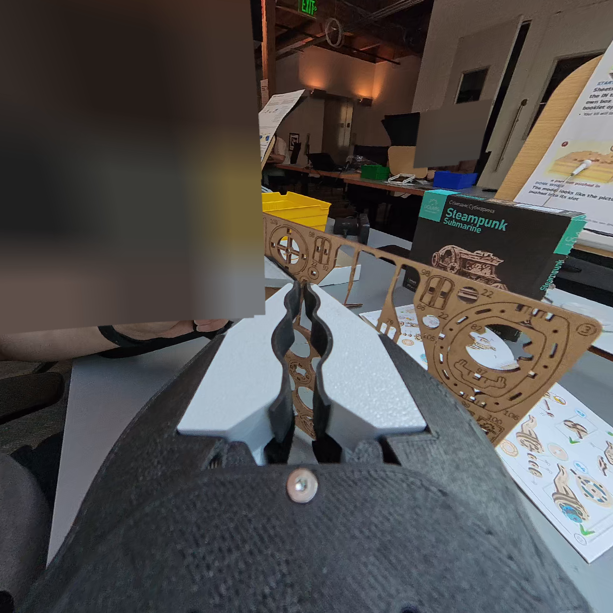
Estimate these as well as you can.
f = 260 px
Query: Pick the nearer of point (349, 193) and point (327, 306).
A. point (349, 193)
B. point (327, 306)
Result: B
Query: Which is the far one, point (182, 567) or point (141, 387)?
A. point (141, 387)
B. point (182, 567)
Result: A
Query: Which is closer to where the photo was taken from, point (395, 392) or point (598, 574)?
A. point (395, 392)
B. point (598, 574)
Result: A
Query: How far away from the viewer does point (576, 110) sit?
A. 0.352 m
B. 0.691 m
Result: A
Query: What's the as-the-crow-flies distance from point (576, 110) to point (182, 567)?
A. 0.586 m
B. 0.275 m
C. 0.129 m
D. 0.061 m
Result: A
